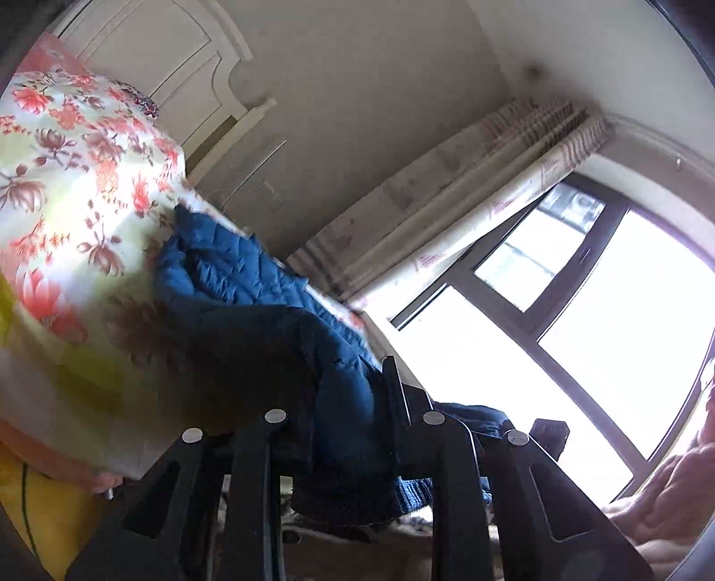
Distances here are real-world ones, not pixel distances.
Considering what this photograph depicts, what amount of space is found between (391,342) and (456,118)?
150.8 cm

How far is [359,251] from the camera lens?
1.290 meters

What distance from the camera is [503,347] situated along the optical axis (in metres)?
1.115

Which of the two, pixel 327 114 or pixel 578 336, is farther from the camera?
pixel 327 114

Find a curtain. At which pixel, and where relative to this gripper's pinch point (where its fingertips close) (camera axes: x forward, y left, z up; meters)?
[469,195], offset (0.899, -0.455, 0.446)

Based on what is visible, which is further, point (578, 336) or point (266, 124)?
point (266, 124)

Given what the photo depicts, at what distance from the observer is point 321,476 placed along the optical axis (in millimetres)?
75

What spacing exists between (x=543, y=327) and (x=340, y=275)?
3.088ft

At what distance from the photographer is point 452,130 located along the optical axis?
1.510 metres

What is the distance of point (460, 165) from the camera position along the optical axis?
129.4cm

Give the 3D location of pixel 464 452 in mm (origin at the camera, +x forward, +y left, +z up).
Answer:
(60, -27, -41)

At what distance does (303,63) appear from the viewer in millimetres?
976

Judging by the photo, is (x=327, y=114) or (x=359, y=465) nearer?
(x=359, y=465)

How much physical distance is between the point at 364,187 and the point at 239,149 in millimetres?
747

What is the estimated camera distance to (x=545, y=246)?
1.206 m

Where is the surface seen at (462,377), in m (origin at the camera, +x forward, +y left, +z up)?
(1.166, -0.472, -0.377)

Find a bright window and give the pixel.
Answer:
(580, 313)

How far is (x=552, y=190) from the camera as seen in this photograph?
1334 mm

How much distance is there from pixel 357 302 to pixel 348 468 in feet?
3.093

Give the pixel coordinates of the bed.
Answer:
(79, 215)
